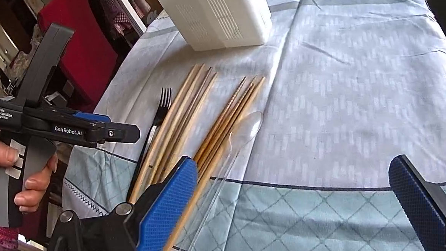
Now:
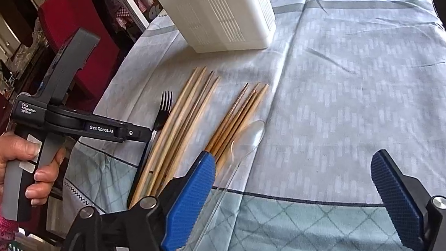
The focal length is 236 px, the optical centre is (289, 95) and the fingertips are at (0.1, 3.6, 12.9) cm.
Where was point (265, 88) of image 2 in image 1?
[262, 81]
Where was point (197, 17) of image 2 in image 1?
[195, 15]
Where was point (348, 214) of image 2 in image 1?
[347, 199]
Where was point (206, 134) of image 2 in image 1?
[205, 127]
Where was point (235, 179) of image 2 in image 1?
[234, 169]
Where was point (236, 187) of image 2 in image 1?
[234, 176]
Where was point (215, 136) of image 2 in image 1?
[214, 128]
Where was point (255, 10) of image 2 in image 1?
[251, 8]
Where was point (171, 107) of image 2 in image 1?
[170, 103]
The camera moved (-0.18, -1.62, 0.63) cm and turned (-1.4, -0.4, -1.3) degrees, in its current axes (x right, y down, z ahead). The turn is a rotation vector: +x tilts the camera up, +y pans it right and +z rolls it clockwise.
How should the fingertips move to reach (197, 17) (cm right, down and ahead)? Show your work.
In image 1: (195, 15)
Lens distortion: too large to triangulate
Depth ≈ 28.3 cm
Right of the camera ≈ -12.3 cm
Down from the camera ≈ -10.3 cm
From the fingertips = (right, down, depth) - fingertips = (-12.3, -10.3, 28.3) - (0.1, 3.6, 12.9) = (-12.4, -13.9, 15.4) cm
Between the fingers? no
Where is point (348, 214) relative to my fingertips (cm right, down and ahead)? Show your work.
In image 1: (347, 199)
Lens distortion: too large to triangulate
Depth ≈ 17.6 cm
Right of the camera ≈ 5.0 cm
Down from the camera ≈ 10.1 cm
From the fingertips = (right, down, depth) - fingertips = (5.0, 10.1, 17.6) - (0.1, 3.6, 12.9) = (4.9, 6.5, 4.7) cm
Between the fingers? no
